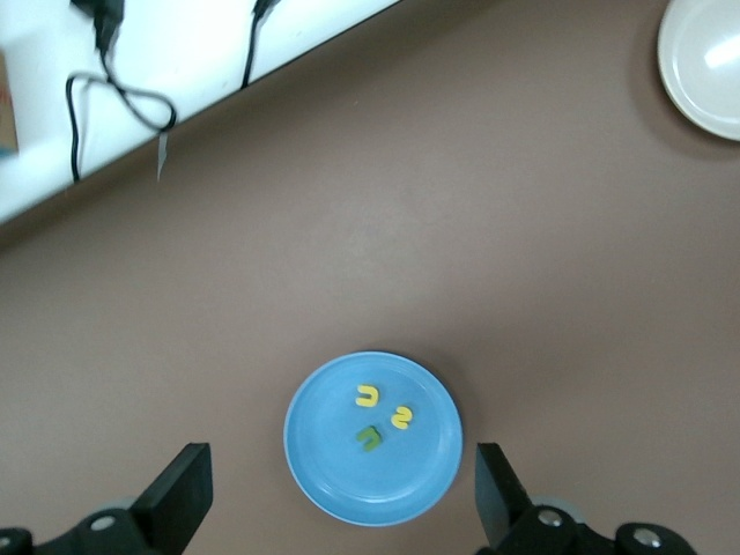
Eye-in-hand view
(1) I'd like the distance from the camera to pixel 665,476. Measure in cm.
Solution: approx. 50.4 centimeters
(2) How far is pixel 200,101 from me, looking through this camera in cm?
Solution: approx. 52.6 centimeters
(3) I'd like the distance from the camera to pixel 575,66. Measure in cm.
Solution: approx. 49.8 centimeters
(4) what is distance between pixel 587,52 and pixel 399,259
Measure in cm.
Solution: approx. 31.3 centimeters
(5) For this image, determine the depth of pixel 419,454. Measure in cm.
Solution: approx. 50.7 centimeters
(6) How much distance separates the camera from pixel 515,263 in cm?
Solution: approx. 50.7 centimeters
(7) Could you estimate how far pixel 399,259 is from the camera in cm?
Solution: approx. 51.4 centimeters
